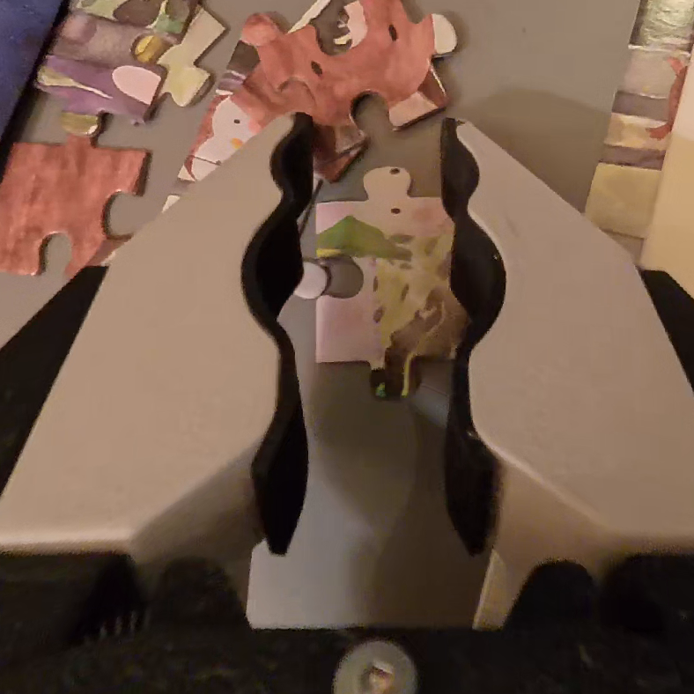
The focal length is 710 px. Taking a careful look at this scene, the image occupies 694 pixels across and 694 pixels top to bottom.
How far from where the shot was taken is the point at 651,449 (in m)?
0.074

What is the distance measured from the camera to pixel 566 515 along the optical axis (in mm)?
69

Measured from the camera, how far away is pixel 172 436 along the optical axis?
0.077 metres

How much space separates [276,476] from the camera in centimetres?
7.5

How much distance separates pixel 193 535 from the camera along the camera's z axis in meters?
0.071

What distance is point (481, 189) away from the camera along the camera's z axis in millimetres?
108

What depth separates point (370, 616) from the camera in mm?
150
